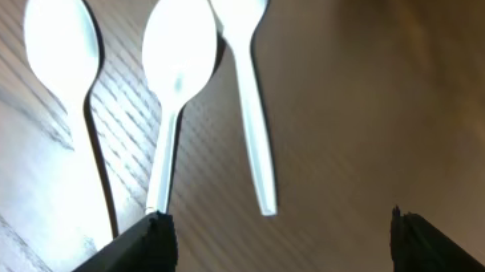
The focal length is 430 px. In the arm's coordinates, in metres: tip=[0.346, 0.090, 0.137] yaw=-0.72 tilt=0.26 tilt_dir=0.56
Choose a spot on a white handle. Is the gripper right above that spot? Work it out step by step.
White handle: at (250, 92)
Where the gripper would land: (257, 90)
Gap right in the picture ≈ -0.004 m
Gap up in the picture ≈ 0.000 m
Picture right, in the arm's axes = (cos(yaw), sin(yaw)) = (cos(-0.72), sin(-0.72)) = (0.752, -0.659)
Picture up, in the arm's axes = (-sin(yaw), cos(yaw)) = (0.659, 0.752)
Move = gap right × picture right + gap up × picture up = -0.004 × (0.752, -0.659) + 0.000 × (0.659, 0.752) = (-0.003, 0.003) m
New position = tip + move = (0.346, 0.090) + (-0.003, 0.003) = (0.343, 0.093) m
Distance to move = √((-0.003)² + 0.003²) = 0.004 m
Lined up (within 0.02 m)? 0.004 < 0.02, so yes
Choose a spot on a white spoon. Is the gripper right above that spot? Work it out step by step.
White spoon: at (60, 35)
Where the gripper would land: (257, 90)
Gap right in the picture ≈ -0.102 m
Gap up in the picture ≈ 0.030 m
Picture right, in the arm's axes = (cos(yaw), sin(yaw)) = (cos(-0.72), sin(-0.72)) = (0.752, -0.659)
Picture up, in the arm's axes = (-sin(yaw), cos(yaw)) = (0.659, 0.752)
Move = gap right × picture right + gap up × picture up = -0.102 × (0.752, -0.659) + 0.030 × (0.659, 0.752) = (-0.057, 0.090) m
New position = tip + move = (0.346, 0.090) + (-0.057, 0.090) = (0.289, 0.180) m
Distance to move = √((-0.057)² + 0.090²) = 0.107 m
Lined up (within 0.02 m)? 0.107 ≥ 0.02, so no
